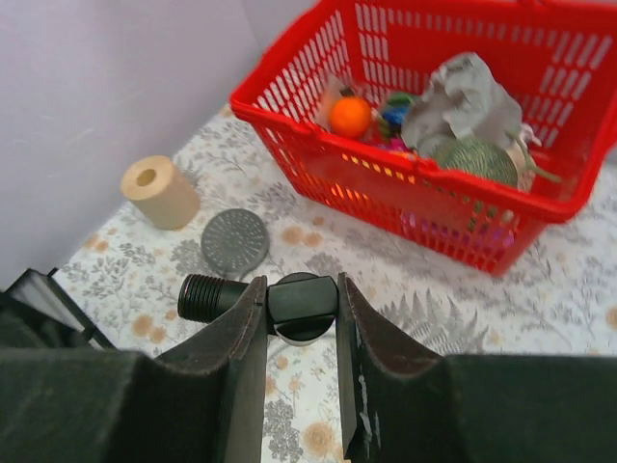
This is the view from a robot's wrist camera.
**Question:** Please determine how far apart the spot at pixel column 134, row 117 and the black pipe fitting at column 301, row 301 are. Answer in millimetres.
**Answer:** Roughly 812 millimeters.

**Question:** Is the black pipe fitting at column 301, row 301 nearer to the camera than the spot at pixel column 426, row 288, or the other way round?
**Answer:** The black pipe fitting at column 301, row 301.

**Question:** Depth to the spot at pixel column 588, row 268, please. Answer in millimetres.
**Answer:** Roughly 535 millimeters.

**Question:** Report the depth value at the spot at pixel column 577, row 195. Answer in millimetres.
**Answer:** Roughly 340 millimeters.

